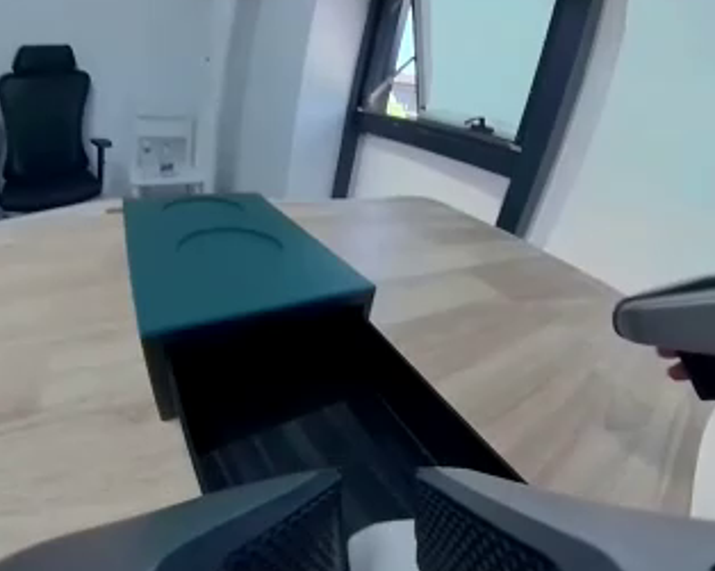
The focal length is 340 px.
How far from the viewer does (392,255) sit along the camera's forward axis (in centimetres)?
48.3

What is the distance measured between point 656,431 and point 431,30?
1.72 m

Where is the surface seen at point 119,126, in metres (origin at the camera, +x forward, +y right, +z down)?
(1.828, -1.466, -0.985)

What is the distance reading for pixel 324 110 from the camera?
145.5 cm

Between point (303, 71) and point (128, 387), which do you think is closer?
point (128, 387)

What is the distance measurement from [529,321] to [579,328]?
0.08 metres

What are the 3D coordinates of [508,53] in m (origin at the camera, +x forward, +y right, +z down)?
(1.080, 0.541, -0.880)

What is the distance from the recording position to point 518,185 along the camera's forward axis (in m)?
0.92

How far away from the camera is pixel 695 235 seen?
0.63 meters

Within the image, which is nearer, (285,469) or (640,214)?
(285,469)

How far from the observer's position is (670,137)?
2.114 ft

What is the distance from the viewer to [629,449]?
21.4 cm

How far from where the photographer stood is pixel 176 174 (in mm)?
1846

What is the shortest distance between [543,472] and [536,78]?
3.443 feet

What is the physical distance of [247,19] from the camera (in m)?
1.77

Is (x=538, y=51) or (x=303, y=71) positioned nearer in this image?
(x=538, y=51)

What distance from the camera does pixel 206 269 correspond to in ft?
0.73

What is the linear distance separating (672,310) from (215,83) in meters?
2.10

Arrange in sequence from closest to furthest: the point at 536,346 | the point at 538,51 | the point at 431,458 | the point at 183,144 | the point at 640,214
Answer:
the point at 431,458 → the point at 536,346 → the point at 640,214 → the point at 538,51 → the point at 183,144

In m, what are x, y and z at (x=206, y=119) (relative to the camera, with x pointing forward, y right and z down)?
(1.794, -0.860, -0.939)

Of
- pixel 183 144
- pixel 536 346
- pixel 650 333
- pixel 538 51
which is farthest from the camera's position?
pixel 183 144

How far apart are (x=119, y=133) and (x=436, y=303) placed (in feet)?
7.71

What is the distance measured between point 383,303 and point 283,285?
0.16m
